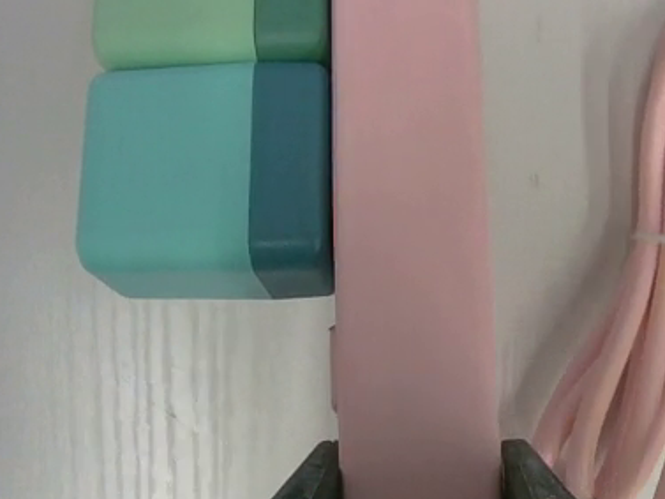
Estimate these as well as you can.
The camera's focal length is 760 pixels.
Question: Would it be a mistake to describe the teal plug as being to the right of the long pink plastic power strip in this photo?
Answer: yes

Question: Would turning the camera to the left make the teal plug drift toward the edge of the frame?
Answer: no

